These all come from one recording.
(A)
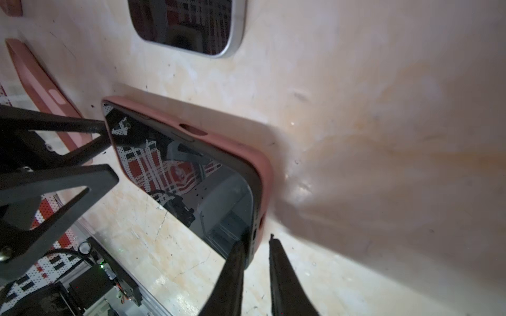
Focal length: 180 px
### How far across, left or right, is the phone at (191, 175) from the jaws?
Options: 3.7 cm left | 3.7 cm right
3.7 cm left

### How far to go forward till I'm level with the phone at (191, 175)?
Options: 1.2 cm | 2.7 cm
2.7 cm

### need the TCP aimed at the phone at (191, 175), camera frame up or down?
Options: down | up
up

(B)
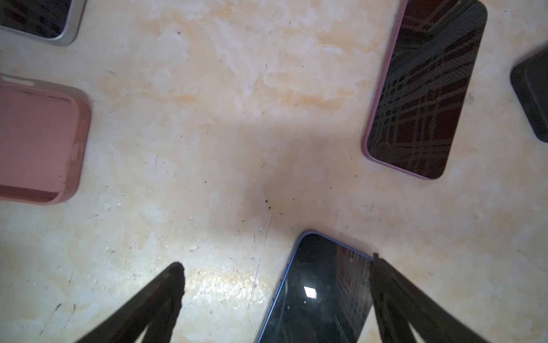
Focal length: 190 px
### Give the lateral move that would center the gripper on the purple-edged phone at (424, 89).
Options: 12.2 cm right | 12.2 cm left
12.2 cm right

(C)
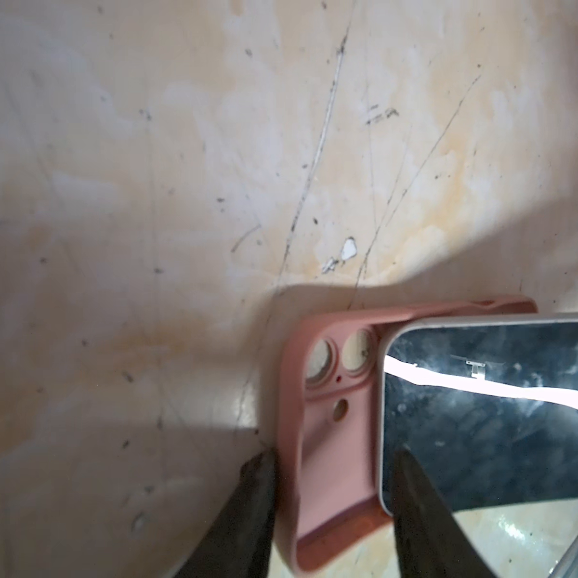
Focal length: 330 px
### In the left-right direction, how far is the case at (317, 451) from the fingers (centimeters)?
0.5 cm left

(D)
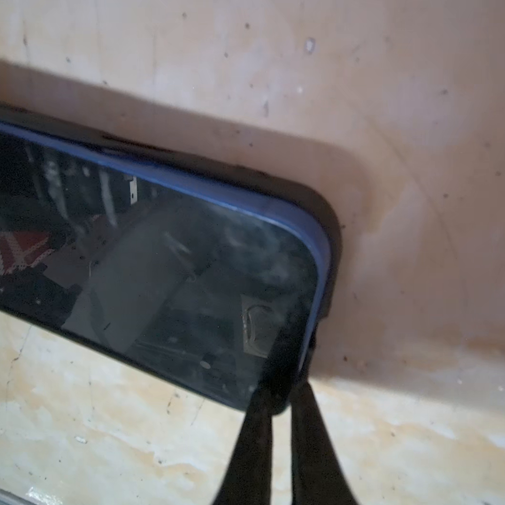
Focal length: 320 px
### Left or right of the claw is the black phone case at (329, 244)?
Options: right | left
right

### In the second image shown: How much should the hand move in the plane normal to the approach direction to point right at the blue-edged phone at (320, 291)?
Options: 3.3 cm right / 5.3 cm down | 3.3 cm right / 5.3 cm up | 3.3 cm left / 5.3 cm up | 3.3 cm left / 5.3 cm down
3.3 cm right / 5.3 cm down

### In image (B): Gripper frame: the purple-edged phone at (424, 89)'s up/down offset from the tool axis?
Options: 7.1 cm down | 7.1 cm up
7.1 cm up

